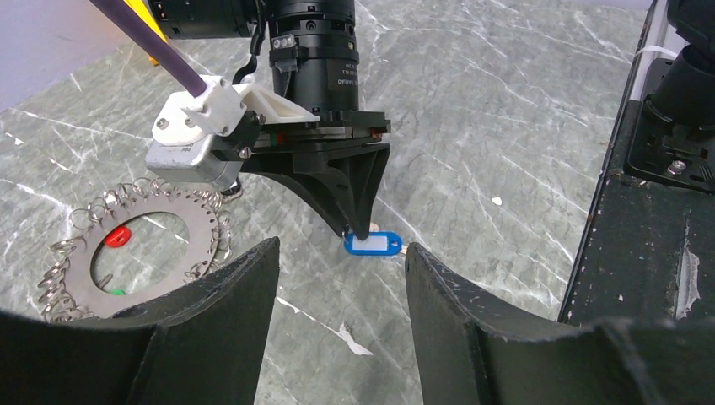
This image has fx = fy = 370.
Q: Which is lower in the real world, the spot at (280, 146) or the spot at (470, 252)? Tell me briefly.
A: The spot at (470, 252) is lower.
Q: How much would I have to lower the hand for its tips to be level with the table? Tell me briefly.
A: The tips are 139 millimeters up.
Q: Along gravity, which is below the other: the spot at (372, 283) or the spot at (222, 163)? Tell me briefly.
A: It's the spot at (372, 283).
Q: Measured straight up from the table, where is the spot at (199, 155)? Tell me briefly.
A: It's 162 millimeters up.
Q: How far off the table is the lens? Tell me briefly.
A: The camera is at 266 millimeters.
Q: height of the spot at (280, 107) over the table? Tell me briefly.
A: Its height is 154 millimeters.
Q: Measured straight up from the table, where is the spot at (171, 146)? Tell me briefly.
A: It's 159 millimeters up.
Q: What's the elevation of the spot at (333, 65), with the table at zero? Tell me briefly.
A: Its height is 145 millimeters.
